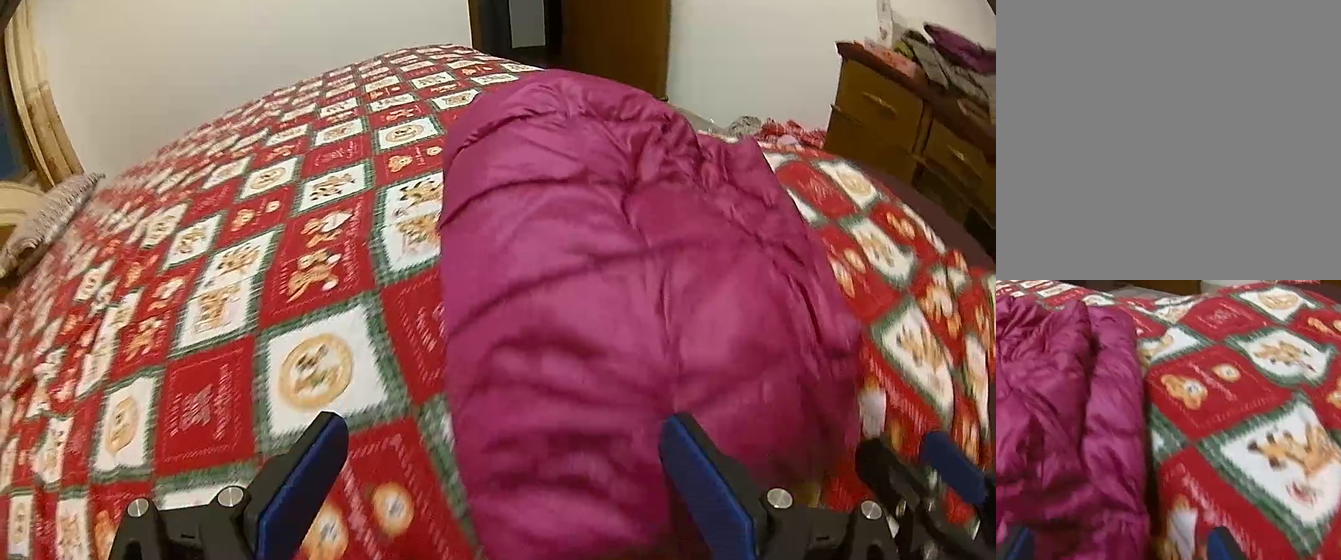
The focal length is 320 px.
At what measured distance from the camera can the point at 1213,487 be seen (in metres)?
0.159

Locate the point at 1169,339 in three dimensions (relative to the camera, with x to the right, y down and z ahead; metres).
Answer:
(0.002, -0.076, 0.298)

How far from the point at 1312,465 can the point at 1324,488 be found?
0.68 inches

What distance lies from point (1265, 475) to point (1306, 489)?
2.4 centimetres

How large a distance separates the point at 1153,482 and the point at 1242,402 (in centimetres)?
8.9

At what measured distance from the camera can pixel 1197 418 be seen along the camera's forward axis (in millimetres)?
204

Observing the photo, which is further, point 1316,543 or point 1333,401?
point 1333,401

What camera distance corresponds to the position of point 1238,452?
0.581 feet

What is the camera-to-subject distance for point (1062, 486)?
0.391 feet

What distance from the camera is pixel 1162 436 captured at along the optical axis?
19.1 centimetres

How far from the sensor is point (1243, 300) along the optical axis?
36.9 centimetres

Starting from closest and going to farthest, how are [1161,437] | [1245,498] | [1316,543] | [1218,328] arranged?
[1316,543] → [1245,498] → [1161,437] → [1218,328]

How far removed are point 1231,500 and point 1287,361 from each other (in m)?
0.158

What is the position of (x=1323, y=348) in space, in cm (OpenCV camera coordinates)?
(15.3, -7.2, 27.9)

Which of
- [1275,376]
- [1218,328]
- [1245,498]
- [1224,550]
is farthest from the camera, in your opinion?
[1218,328]

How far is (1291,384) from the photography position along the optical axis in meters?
0.233

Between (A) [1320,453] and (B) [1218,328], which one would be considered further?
(B) [1218,328]

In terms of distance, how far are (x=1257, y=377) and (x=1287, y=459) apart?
88 mm

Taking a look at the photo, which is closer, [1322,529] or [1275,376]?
[1322,529]

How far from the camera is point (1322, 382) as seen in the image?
0.763 feet

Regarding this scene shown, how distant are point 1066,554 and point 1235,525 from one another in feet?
0.254

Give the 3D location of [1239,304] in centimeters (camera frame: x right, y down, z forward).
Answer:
(8.9, -14.0, 36.2)

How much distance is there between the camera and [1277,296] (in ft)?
1.239
